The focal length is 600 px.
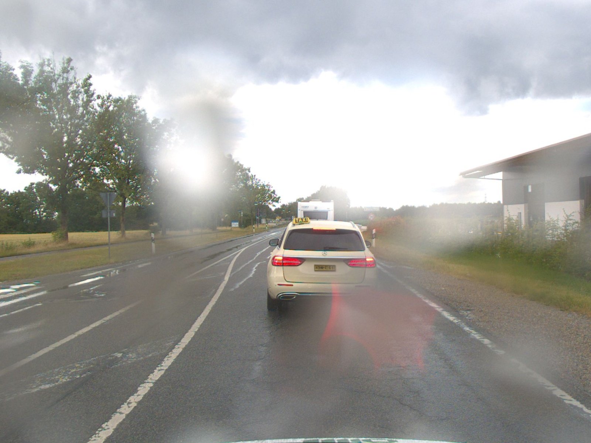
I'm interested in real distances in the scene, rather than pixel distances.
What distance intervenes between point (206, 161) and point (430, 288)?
58.7m

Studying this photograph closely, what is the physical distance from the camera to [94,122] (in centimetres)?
4656

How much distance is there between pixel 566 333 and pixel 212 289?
24.0ft

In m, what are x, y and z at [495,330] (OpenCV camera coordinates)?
(2.86, 1.48, 8.42)

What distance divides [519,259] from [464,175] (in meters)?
53.9

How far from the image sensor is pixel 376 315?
8.98 meters

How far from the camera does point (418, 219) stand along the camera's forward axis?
44.5 metres

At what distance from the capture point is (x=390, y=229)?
5750cm

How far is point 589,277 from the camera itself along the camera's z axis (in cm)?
1666

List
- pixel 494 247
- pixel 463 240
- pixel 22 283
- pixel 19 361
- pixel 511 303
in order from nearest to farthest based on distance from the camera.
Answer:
pixel 19 361
pixel 511 303
pixel 22 283
pixel 494 247
pixel 463 240

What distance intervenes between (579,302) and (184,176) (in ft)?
207

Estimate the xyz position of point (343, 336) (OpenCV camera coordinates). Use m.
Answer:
(0.69, 1.58, 8.62)

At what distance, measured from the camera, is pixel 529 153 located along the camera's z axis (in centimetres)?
5123

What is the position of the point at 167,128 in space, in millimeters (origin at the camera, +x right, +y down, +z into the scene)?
(-14982, -10375, 70371)

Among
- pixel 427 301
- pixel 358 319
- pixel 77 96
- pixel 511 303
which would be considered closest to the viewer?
pixel 358 319

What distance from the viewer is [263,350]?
8889 mm

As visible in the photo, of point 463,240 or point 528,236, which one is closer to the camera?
point 528,236

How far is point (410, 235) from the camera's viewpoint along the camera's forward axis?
47.2 m

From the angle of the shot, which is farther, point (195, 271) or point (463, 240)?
point (463, 240)

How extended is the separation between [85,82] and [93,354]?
122ft

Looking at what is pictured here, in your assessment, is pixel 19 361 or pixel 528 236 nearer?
pixel 19 361

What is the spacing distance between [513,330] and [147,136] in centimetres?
4800

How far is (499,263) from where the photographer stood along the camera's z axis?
22430 mm
